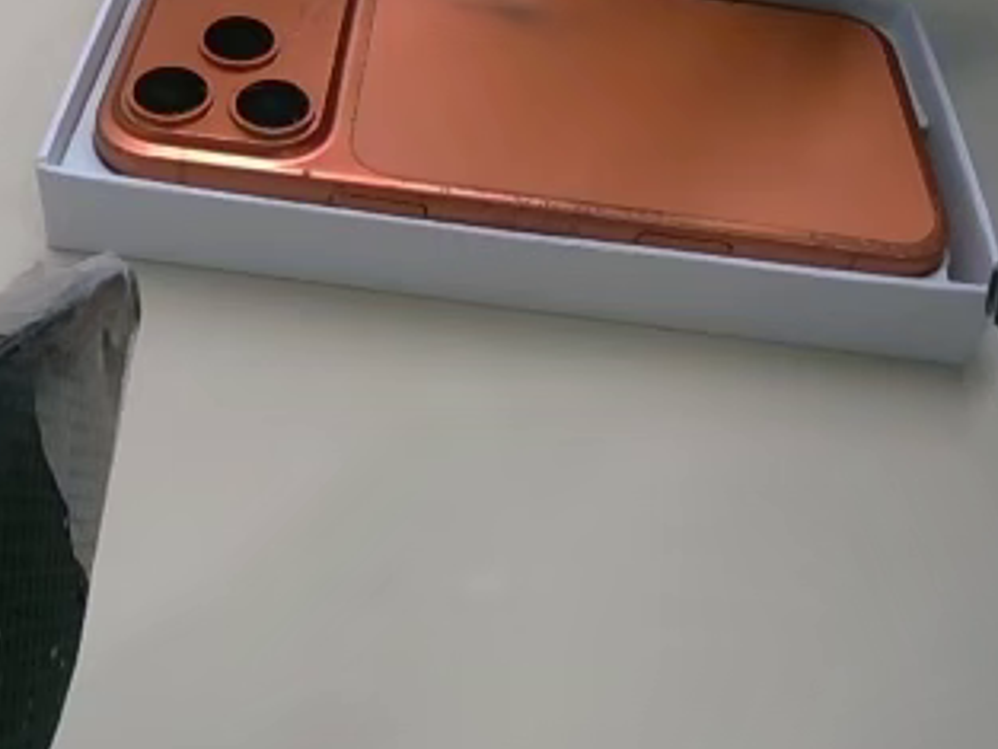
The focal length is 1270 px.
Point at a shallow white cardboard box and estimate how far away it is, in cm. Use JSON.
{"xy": [97, 208], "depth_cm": 22.1}
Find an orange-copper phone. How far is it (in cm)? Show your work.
Location: (294, 65)
Edges: (126, 43), (922, 152)
Size in pixels = sqrt((922 - 126)^2 + (152 - 43)^2) = 803 px
True size ≈ 15.7 cm
Depth = focal length * true size / size in pixels = 1270 * 15.7 / 803 = 24.8 cm
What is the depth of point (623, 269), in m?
0.219
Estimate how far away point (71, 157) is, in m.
0.231
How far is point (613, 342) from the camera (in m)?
0.224
